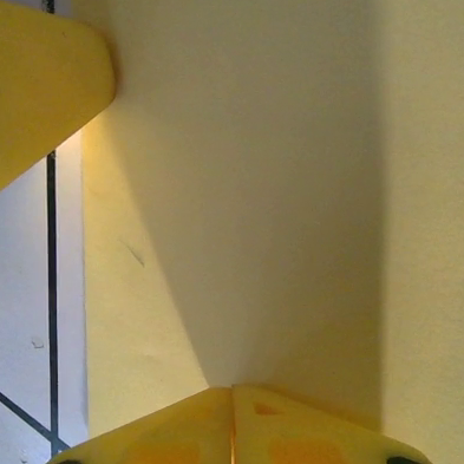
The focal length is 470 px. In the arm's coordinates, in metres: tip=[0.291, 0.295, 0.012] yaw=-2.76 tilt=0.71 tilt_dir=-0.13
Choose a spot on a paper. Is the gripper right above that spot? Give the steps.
Paper: pixel (246, 188)
Going straight down, the gripper lands at: (238, 407)
Gap right in the picture: about 0.004 m
Gap up in the picture: about 0.045 m
Picture right, in the arm's axes = (cos(yaw), sin(yaw)) = (cos(-2.76), sin(-2.76)) = (-0.928, -0.372)
Picture up, in the arm's axes = (-sin(yaw), cos(yaw)) = (0.372, -0.928)
Move = gap right * picture right + gap up * picture up = 0.004 * (-0.928, -0.372) + 0.045 * (0.372, -0.928) = (0.013, -0.043) m
Target = tip + move = (0.291, 0.295) + (0.013, -0.043) = (0.304, 0.252) m
Distance to move = sqrt(0.013^2 + (-0.043)^2) = 0.045 m
Lined up (within 0.02 m)? 0.045 >= 0.02, so no
